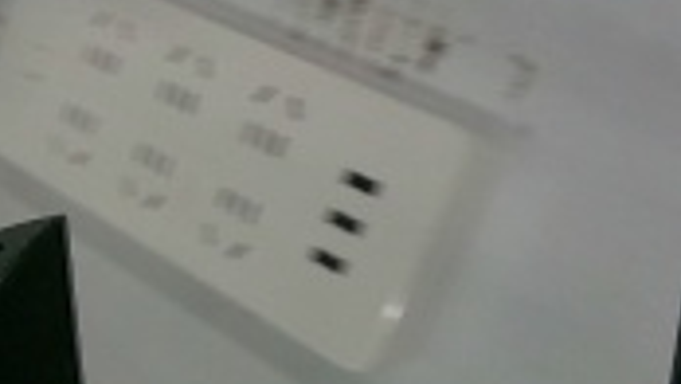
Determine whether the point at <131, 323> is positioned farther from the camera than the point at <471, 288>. yep
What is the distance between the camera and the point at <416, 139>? 282 millimetres
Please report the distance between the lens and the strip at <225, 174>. 303 millimetres
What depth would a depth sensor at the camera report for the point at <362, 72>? 294 millimetres
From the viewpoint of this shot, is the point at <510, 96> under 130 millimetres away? nope
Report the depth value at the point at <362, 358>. 284 millimetres
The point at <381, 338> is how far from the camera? 284 millimetres
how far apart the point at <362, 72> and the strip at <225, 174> 60 millimetres
